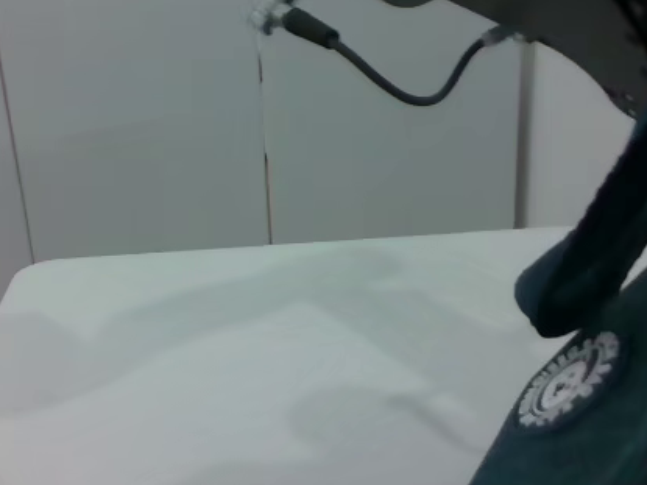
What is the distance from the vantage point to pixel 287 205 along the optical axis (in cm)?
143.4

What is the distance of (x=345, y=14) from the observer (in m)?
1.30

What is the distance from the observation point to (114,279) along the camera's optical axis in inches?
24.11

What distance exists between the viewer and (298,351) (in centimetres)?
52.8

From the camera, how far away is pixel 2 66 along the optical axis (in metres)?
1.34

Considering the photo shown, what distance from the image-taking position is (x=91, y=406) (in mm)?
470

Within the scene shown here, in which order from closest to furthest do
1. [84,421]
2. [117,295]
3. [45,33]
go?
[84,421], [117,295], [45,33]

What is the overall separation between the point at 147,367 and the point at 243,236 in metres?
0.95

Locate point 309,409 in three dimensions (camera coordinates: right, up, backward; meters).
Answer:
(-0.007, -0.083, -0.472)

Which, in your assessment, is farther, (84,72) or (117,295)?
(84,72)

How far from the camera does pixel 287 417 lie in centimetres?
46.4

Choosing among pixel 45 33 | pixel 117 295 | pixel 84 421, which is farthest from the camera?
pixel 45 33

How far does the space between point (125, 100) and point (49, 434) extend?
976mm

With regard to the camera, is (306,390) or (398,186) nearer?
(306,390)

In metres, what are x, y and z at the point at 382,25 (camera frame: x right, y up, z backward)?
(0.081, 0.298, -1.304)

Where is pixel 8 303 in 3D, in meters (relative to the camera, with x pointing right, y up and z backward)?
(-0.195, -0.038, -0.577)

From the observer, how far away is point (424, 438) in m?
0.45

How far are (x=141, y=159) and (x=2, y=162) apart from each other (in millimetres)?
207

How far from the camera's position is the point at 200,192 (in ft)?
4.66

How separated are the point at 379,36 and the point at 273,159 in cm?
24.0

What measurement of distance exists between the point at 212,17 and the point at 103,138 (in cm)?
24.2

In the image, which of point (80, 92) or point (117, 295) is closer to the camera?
point (117, 295)

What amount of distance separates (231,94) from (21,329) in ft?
2.81
